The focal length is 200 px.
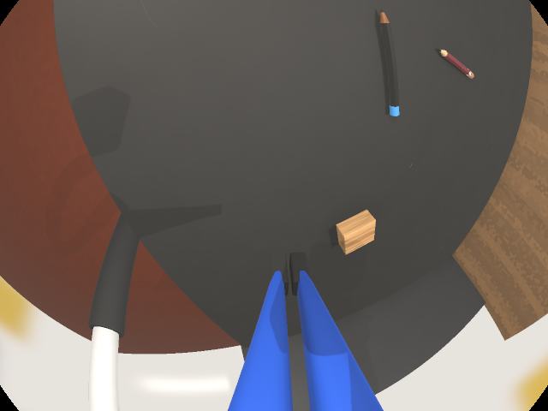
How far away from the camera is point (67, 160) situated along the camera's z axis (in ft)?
2.534

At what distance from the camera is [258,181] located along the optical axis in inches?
7.10

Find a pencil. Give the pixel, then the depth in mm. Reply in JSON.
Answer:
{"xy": [454, 62], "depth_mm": 129}

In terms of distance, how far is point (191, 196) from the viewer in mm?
171

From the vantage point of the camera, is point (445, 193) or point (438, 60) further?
point (445, 193)

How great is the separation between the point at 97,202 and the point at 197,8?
58.34 inches

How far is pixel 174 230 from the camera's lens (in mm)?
189

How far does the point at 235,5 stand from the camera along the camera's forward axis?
3.39 inches

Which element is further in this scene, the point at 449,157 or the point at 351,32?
the point at 449,157

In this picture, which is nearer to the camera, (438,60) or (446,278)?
(438,60)

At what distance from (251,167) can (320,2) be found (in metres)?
0.149

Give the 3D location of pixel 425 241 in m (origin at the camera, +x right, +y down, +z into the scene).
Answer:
(0.388, 0.093, 0.415)

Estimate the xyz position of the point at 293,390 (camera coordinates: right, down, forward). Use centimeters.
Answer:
(5.8, 56.2, 43.6)

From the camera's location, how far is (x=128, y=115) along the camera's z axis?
0.112 m

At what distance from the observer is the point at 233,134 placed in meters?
0.148

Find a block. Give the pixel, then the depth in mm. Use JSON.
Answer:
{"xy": [356, 231], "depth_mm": 234}

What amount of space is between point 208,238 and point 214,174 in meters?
0.078

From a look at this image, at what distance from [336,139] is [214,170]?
11.1 cm

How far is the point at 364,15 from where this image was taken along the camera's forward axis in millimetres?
102
